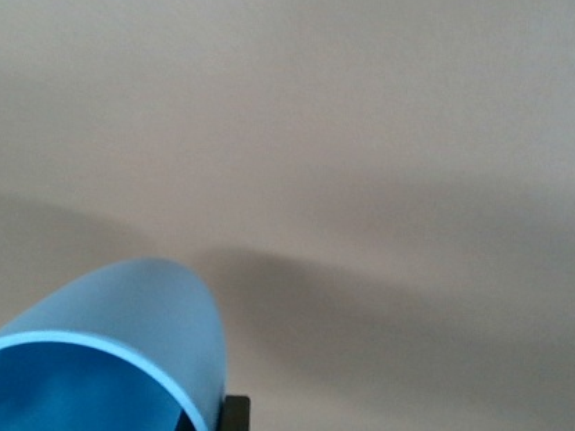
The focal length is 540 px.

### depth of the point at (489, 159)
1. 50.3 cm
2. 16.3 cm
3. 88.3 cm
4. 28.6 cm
4

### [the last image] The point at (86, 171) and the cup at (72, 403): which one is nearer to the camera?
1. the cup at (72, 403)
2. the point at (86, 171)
1

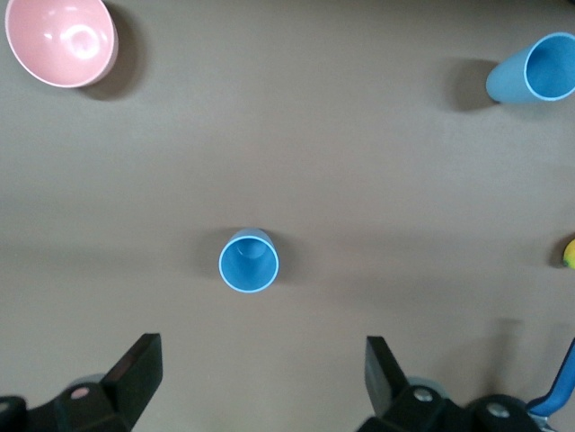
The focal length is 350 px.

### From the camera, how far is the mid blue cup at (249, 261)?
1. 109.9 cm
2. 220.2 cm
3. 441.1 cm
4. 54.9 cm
4

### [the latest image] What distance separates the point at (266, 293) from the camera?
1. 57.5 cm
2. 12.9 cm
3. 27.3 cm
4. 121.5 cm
1

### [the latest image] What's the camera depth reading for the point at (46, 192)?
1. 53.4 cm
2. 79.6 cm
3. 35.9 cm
1

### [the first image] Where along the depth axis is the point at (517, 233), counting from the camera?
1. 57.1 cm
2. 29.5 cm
2

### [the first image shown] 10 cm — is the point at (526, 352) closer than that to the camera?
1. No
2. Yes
1

